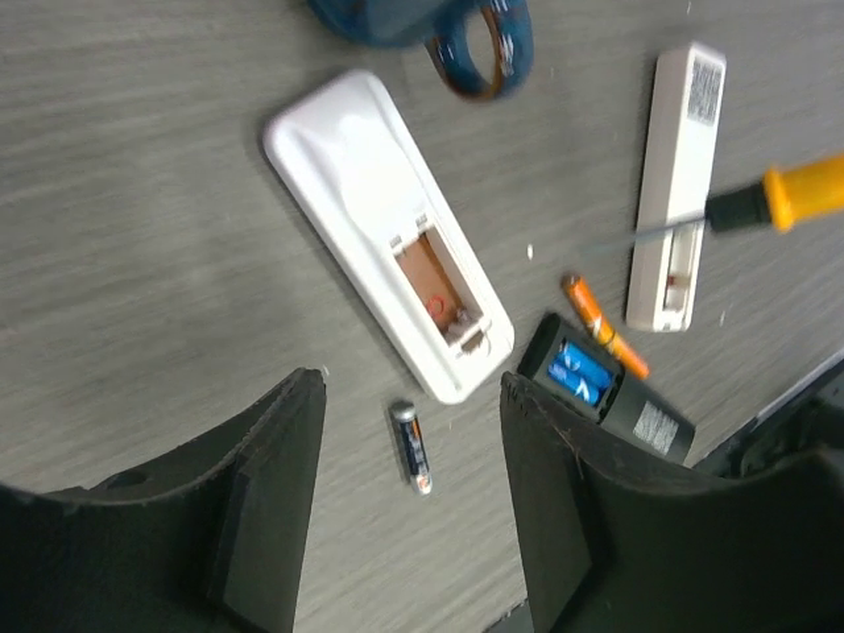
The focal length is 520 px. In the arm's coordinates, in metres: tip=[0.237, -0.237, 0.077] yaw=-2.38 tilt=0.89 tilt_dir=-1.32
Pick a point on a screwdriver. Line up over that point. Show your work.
Screwdriver: at (791, 195)
Where the gripper would land: (328, 347)
Offset right in the image ≈ 0.093 m
Offset up in the image ≈ 0.054 m
Image right, in the arm's axes = (cos(yaw), sin(yaw)) = (cos(-2.38), sin(-2.38)) = (-0.724, -0.690)
Image up, in the arm's axes = (-sin(yaw), cos(yaw)) = (0.690, -0.724)
Move = offset right × image right + offset up × image up = 0.093 × (-0.724, -0.690) + 0.054 × (0.690, -0.724) = (-0.030, -0.103) m
Target = tip + move = (0.237, -0.237) + (-0.030, -0.103) = (0.207, -0.340) m
Distance to move = √((-0.030)² + (-0.103)²) = 0.107 m
Lined up before the move (within 0.02 m)? 0.107 ≥ 0.02, so no
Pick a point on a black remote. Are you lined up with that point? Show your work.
Black remote: at (621, 397)
Where the gripper would land: (328, 347)
Offset right in the image ≈ 0.164 m
Offset up in the image ≈ -0.041 m
Image right, in the arm's axes = (cos(yaw), sin(yaw)) = (cos(-2.38), sin(-2.38)) = (-0.724, -0.690)
Image up, in the arm's axes = (-sin(yaw), cos(yaw)) = (0.690, -0.724)
Move = offset right × image right + offset up × image up = 0.164 × (-0.724, -0.690) + (-0.041) × (0.690, -0.724) = (-0.147, -0.083) m
Target = tip + move = (0.237, -0.237) + (-0.147, -0.083) = (0.090, -0.320) m
Distance to move = √((-0.147)² + (-0.083)²) = 0.169 m
Lined up (within 0.02 m)? 0.169 ≥ 0.02, so no
